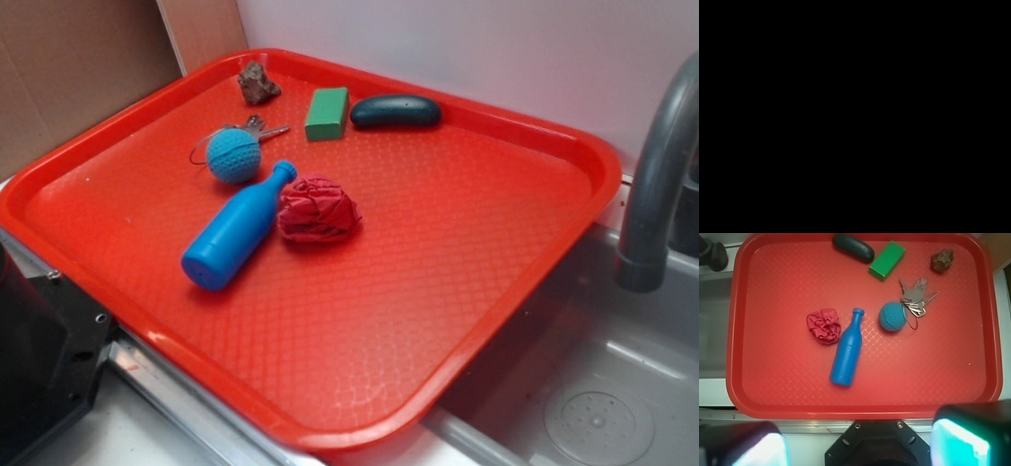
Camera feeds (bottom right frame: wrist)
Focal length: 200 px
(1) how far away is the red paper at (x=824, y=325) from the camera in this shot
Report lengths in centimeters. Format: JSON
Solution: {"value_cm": 27.0}
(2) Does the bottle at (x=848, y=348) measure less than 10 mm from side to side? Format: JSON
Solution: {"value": false}
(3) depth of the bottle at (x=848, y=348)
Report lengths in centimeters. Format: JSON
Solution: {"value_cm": 27.2}
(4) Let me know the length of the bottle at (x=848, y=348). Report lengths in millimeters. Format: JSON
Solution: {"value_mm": 112}
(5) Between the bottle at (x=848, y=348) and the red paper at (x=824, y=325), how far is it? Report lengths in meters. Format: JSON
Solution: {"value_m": 0.045}
